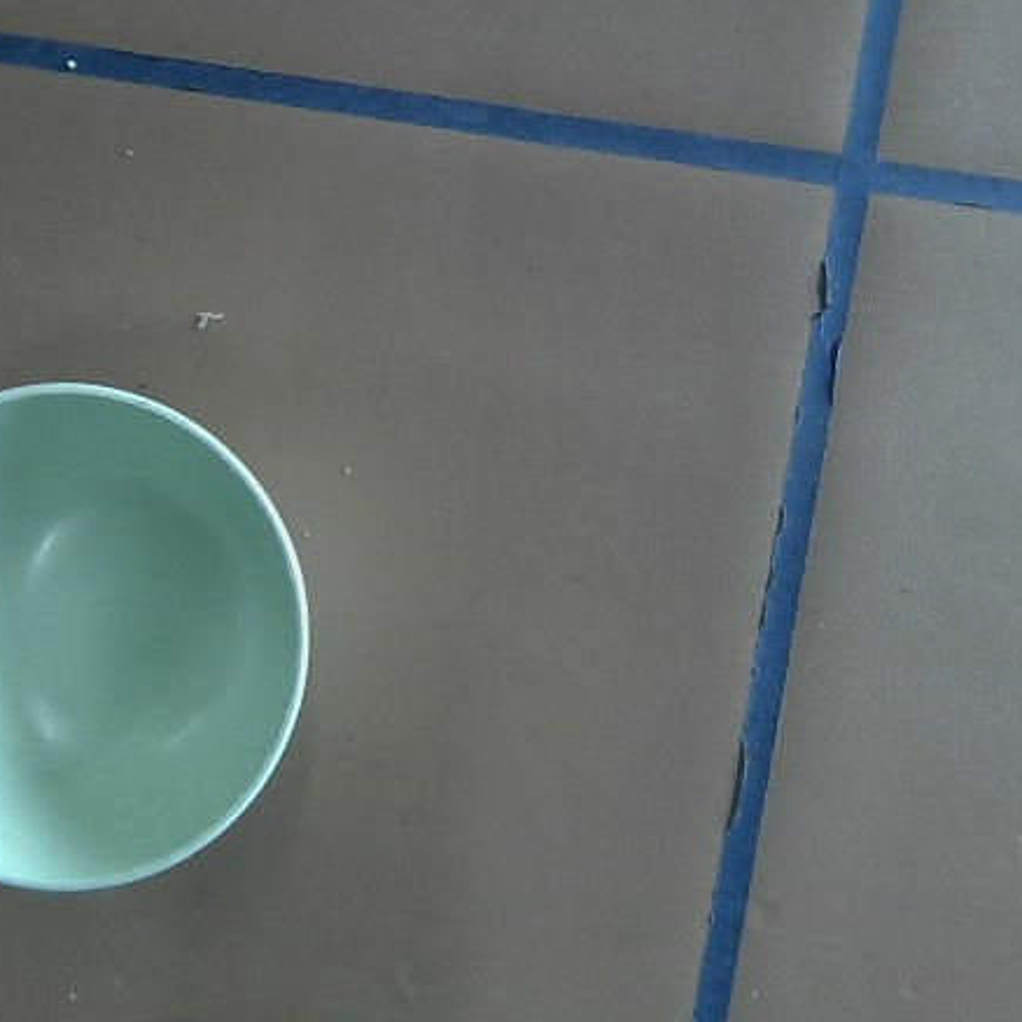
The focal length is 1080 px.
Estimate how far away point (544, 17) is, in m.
0.341
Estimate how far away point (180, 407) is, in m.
0.347
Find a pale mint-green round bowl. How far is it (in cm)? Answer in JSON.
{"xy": [66, 600], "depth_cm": 33.4}
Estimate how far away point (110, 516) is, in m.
0.332
